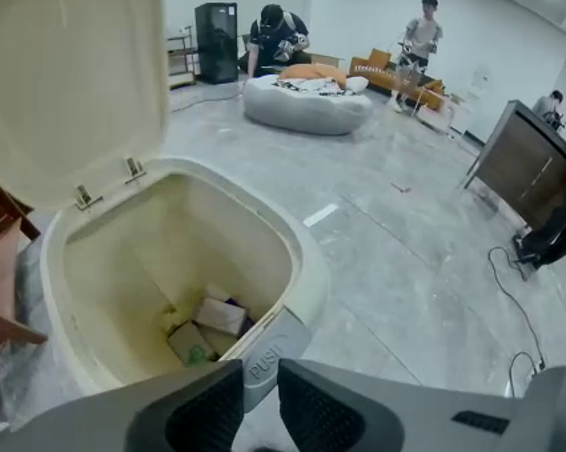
3 meters — is pixel (290,126) closer than that to the camera? Reply YES or NO.
YES
farther from camera: pixel (187,120) or pixel (438,368)?
pixel (187,120)
What's the range from the camera to pixel (396,117)?
2.247 meters
What is the distance between the camera and pixel (373,177)?
1.069 meters
Please report the distance between the lens and pixel (445,249).
0.783 meters
Estimate the distance between the camera and pixel (313,354).
0.437 meters
